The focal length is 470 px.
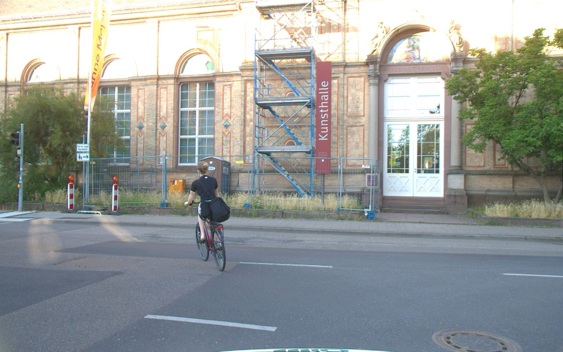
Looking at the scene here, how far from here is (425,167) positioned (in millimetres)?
21441

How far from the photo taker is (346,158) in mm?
21821

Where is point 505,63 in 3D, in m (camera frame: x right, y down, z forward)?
(7.58, -3.59, 16.32)

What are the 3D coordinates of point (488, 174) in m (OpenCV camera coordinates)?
(8.74, 0.04, 20.42)

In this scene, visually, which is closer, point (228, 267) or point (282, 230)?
point (228, 267)

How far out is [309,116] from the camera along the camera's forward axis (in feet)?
73.1

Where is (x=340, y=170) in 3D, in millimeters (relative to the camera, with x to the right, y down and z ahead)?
(2037, -99, 17796)

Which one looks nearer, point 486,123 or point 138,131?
point 486,123

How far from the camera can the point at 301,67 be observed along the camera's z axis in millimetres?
22322

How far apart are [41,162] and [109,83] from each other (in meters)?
5.89

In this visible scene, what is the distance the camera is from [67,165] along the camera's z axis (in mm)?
22668

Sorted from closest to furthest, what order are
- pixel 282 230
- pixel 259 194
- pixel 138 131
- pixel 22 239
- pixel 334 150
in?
pixel 22 239
pixel 282 230
pixel 259 194
pixel 334 150
pixel 138 131

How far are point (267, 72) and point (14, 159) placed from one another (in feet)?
39.8

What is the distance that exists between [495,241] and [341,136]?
9.79m

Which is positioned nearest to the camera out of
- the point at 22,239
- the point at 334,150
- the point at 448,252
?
the point at 448,252

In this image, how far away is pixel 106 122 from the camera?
71.0 feet

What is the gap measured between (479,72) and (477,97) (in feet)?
4.04

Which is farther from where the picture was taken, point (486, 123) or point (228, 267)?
point (486, 123)

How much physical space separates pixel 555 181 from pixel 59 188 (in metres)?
21.3

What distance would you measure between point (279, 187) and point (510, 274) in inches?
598

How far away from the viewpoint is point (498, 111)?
16634mm

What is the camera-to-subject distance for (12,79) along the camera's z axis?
1087 inches

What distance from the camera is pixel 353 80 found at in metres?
21.9
